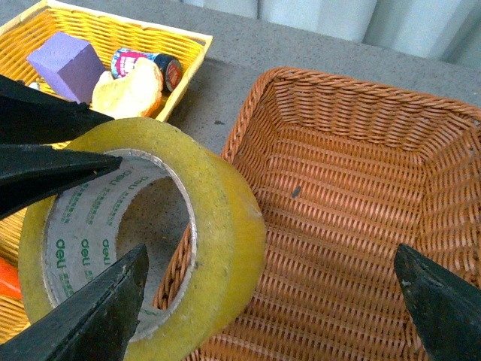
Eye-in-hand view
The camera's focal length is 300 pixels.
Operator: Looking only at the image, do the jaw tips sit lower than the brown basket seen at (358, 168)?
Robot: Yes
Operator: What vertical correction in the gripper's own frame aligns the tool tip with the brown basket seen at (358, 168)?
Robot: Down 8.2 centimetres
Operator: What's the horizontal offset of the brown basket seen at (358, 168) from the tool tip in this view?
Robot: Right 12.1 centimetres
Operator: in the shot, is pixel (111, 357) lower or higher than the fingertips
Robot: Lower
